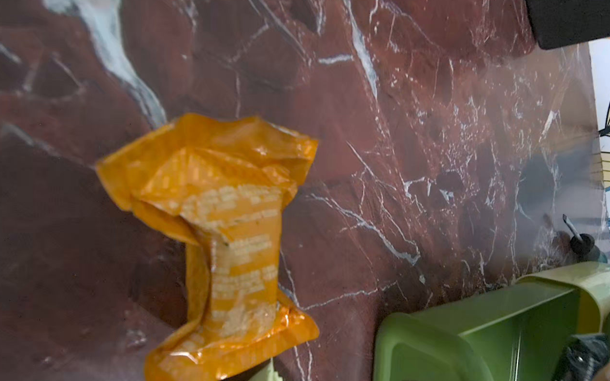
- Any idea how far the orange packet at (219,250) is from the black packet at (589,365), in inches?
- Roughly 7.5 inches.
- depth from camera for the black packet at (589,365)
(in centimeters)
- It's 14.3 centimeters away.
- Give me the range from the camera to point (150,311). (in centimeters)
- Point (150,311) sits about 12.2 centimeters away.
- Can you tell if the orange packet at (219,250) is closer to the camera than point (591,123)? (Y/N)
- Y
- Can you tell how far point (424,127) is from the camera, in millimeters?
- It's 199 millimeters away.
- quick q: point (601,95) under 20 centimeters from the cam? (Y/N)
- N
